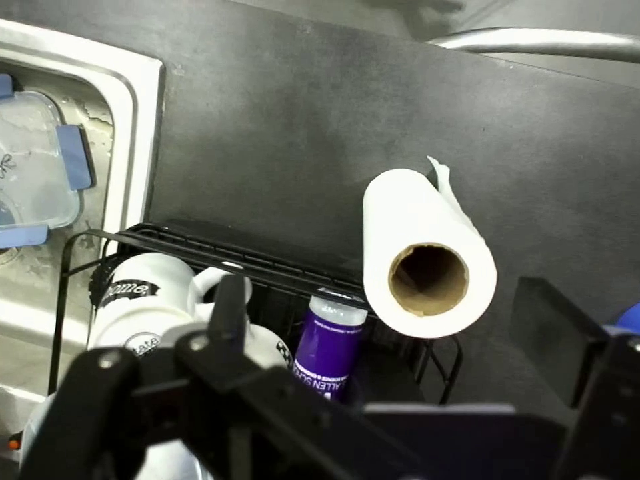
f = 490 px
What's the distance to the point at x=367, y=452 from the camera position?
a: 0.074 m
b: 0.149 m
a: 0.074 m
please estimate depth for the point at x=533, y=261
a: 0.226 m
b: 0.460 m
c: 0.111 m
b: 0.460 m
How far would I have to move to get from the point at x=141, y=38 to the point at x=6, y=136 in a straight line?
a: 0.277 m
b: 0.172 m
a: 0.277 m
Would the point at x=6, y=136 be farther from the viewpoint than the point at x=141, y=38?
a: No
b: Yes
b: Yes
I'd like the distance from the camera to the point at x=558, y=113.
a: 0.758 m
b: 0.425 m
b: 0.425 m
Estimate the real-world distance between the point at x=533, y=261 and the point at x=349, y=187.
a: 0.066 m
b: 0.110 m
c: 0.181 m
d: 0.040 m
c: 0.181 m
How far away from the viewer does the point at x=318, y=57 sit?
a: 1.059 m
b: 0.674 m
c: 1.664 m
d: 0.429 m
d: 0.429 m
